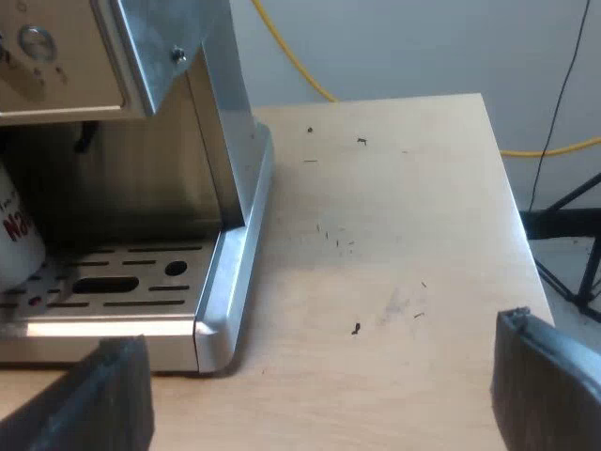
viewer distance to the point at (554, 174) = 1.47 m
range the point at (514, 166) to the point at (554, 174) = 0.10 m
line length the point at (491, 93) to the point at (5, 177) = 1.16 m
